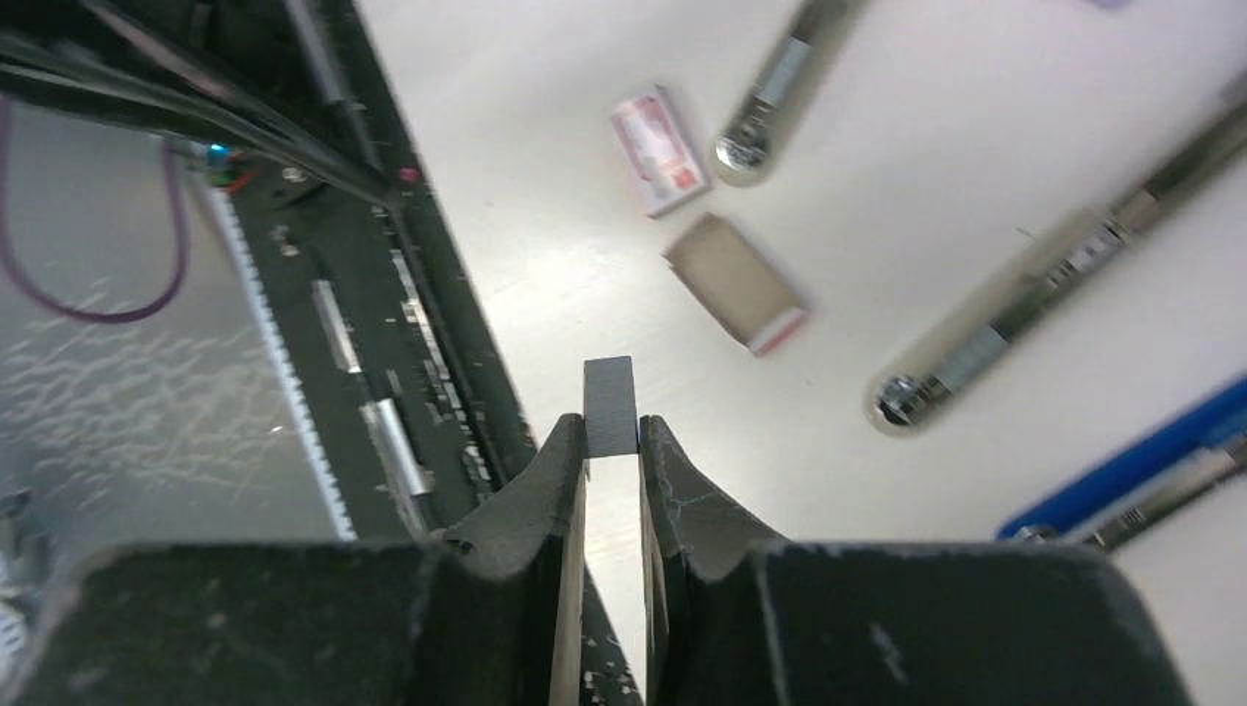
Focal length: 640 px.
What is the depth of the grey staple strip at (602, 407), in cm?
14.5
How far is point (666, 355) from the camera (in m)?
0.39
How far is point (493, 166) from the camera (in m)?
0.41
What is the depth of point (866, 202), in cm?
35.5
